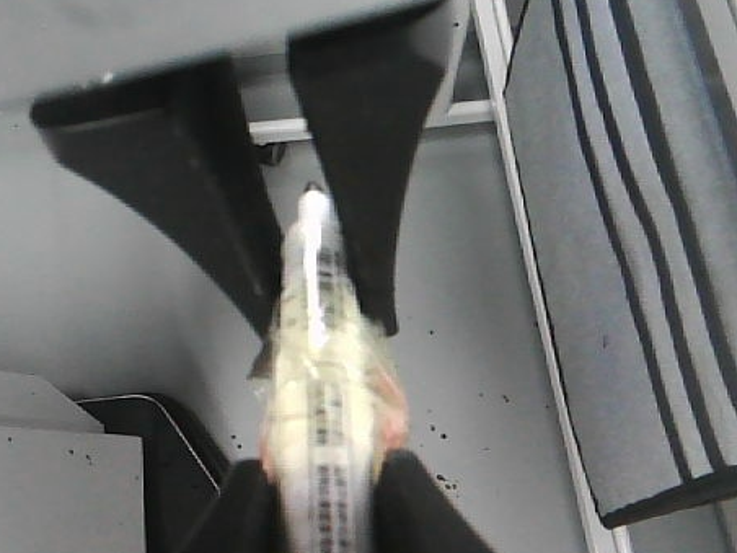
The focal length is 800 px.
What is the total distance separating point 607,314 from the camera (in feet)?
1.72

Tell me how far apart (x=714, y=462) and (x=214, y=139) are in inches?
14.37

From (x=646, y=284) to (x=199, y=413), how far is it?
0.71m

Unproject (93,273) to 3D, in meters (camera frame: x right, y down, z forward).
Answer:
(-0.388, -0.005, 1.112)

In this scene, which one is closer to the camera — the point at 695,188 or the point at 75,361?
the point at 695,188

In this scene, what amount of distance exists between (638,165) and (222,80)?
0.37 m

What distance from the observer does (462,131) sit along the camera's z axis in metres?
1.22

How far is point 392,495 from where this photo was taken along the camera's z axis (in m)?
0.10

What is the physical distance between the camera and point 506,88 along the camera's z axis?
2.377 ft

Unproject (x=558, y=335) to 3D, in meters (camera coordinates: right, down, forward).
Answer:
(0.149, 0.046, 0.637)

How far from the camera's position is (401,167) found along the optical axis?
0.12 metres

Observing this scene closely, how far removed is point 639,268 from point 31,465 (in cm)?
49.7

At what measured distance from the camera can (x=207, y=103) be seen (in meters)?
0.12

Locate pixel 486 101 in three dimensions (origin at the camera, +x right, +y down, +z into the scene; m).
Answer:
(0.167, -0.248, 1.155)

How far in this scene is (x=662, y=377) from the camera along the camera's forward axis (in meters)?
0.45

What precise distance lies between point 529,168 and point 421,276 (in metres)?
0.47

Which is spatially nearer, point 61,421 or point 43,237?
point 61,421

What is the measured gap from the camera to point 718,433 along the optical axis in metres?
0.40

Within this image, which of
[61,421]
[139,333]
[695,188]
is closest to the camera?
[695,188]

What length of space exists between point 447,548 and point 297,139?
43.99 inches

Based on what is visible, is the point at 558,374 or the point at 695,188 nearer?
the point at 695,188

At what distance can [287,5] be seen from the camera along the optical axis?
0.07m

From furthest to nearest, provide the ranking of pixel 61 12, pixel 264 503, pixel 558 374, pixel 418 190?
pixel 418 190 > pixel 558 374 > pixel 264 503 > pixel 61 12
